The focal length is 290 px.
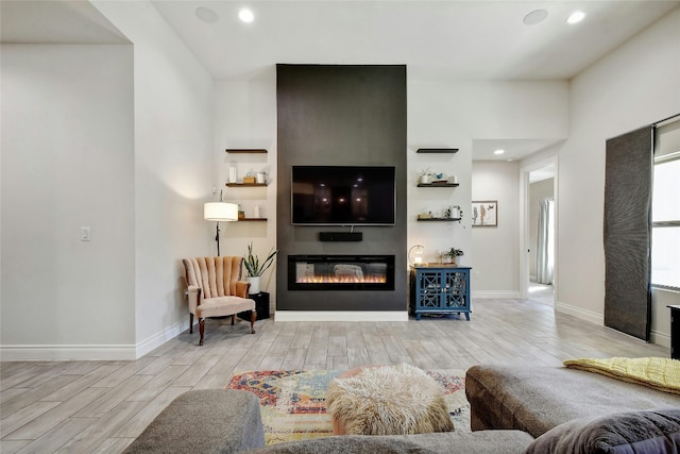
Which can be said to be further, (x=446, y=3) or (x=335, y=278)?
(x=335, y=278)

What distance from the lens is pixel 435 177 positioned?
436 cm

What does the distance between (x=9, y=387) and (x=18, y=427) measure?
71 centimetres

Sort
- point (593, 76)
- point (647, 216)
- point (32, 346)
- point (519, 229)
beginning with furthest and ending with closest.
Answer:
point (519, 229) > point (593, 76) > point (647, 216) > point (32, 346)

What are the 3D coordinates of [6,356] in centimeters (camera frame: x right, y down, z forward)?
(-296, 115, 262)

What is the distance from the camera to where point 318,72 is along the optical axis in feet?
13.3

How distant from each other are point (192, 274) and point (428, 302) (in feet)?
9.81

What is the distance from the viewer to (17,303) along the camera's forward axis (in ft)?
8.65

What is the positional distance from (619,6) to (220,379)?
507 centimetres

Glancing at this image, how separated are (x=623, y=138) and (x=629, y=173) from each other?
1.44 ft

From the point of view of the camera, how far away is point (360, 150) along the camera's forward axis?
4051 millimetres

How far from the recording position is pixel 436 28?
3291mm

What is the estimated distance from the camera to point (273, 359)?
8.68 ft

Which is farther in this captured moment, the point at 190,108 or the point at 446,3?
the point at 190,108

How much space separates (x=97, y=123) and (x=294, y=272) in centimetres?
259

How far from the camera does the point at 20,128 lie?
263 centimetres

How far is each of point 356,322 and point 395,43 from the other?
138 inches

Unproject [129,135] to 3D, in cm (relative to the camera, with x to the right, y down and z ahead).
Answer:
(-192, -83, 269)

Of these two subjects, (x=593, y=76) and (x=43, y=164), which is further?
(x=593, y=76)

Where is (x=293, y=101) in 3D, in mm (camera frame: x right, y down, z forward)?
(-632, -1715, 4031)

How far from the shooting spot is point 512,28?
10.8 feet

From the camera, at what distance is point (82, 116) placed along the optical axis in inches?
105

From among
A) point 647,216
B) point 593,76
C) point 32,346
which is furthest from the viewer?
point 593,76
